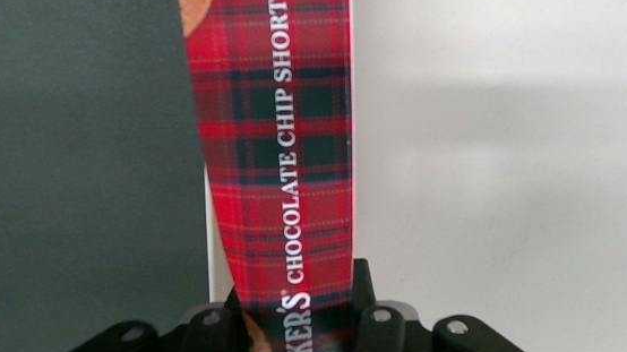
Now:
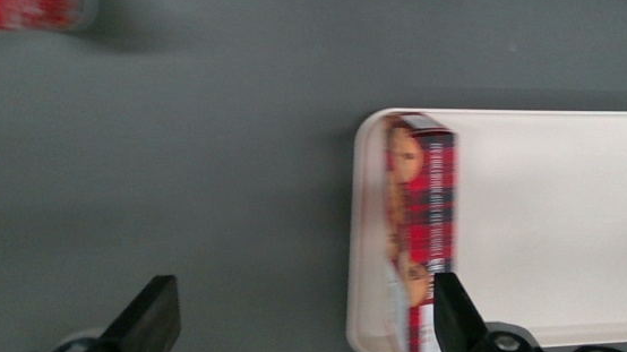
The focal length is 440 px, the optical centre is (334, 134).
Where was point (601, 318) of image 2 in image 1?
out of view
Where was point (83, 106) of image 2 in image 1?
out of view
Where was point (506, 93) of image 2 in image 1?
out of view
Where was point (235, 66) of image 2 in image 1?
out of view
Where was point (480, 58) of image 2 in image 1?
out of view
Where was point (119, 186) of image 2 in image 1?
out of view
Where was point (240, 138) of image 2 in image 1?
out of view
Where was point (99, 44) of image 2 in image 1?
out of view
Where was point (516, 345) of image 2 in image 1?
on the gripper
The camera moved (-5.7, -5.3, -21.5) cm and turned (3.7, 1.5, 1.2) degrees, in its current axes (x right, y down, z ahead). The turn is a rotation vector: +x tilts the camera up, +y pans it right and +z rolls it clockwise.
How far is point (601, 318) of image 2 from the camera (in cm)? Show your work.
Same point in image 1: out of view, so can't triangulate
Depth ≈ 49.1 cm
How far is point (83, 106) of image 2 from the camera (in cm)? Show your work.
Same point in image 1: out of view, so can't triangulate
Depth ≈ 37.4 cm
